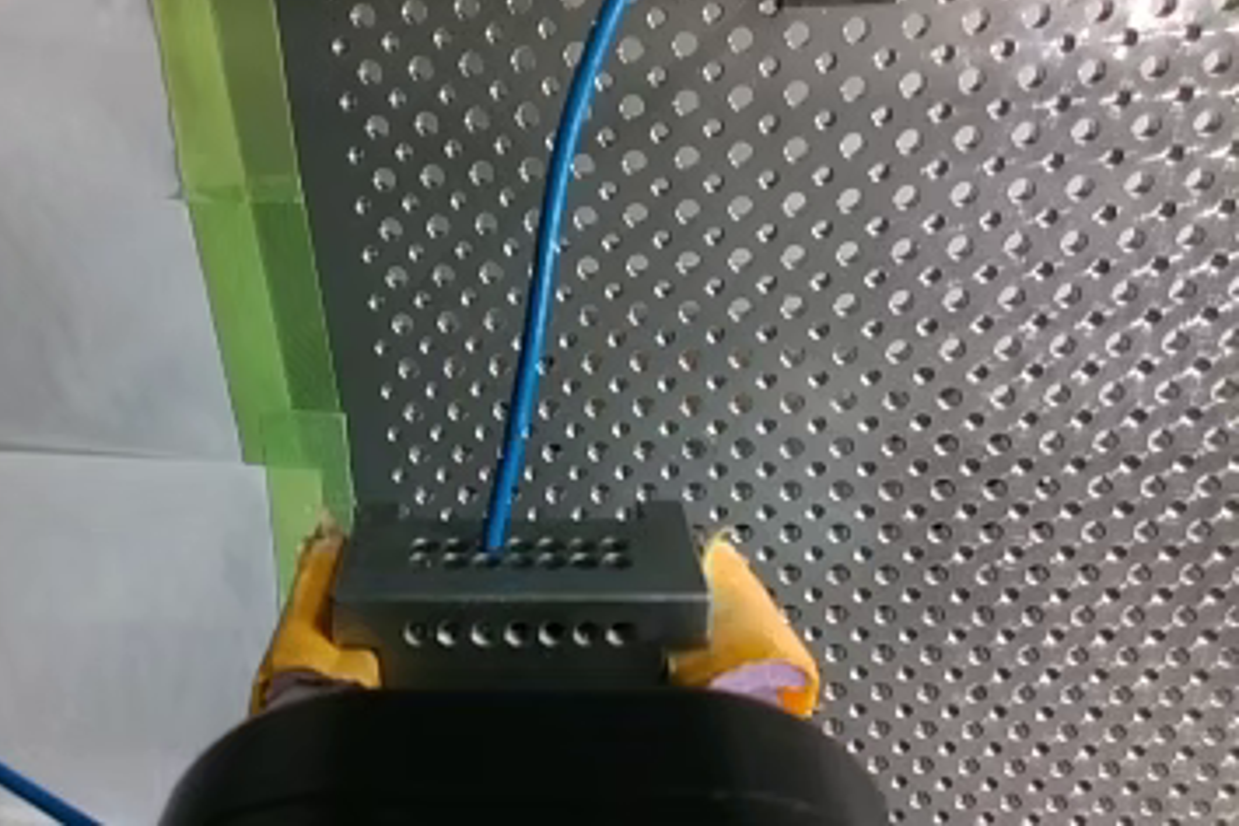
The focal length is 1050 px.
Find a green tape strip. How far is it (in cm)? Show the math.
Location: (288, 334)
Opposite edges: (207, 287), (314, 269)
Size in the image = sqrt((314 - 207)^2 + (287 - 269)^2) = 109 px
True size ≈ 4.8 cm
Depth = focal length * true size / size in the image = 1050 * 4.8 / 109 = 46.2 cm
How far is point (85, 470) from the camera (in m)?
0.502
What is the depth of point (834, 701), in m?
0.485
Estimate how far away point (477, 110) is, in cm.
40.6
